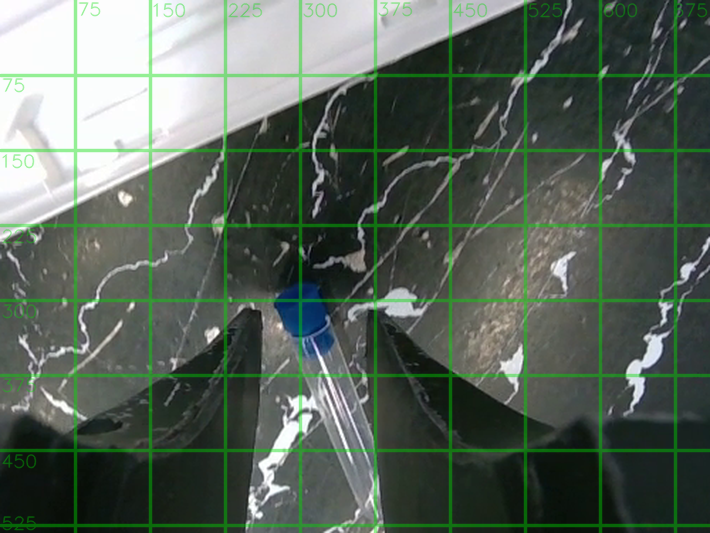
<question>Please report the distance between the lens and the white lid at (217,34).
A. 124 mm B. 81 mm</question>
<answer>A.</answer>
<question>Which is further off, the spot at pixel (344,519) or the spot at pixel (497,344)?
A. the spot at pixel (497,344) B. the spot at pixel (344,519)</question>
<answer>B.</answer>
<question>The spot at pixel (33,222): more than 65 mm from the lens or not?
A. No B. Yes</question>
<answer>B.</answer>
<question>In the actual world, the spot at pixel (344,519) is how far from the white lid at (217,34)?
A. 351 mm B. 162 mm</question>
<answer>B.</answer>
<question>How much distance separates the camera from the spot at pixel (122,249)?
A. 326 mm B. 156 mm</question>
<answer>B.</answer>
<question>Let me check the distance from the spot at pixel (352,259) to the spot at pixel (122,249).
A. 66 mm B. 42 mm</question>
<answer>A.</answer>
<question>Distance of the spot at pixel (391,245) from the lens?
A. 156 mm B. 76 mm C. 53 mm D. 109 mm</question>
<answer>A.</answer>
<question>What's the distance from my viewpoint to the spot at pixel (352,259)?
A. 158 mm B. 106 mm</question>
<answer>A.</answer>
